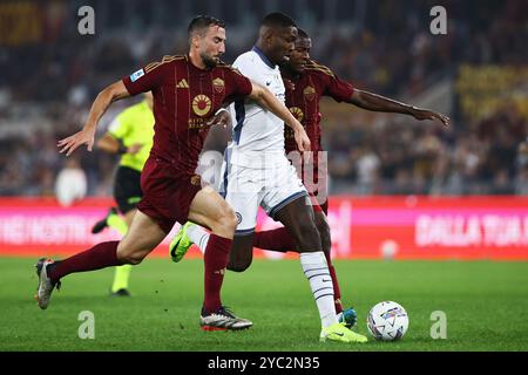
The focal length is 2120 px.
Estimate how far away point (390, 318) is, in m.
15.391
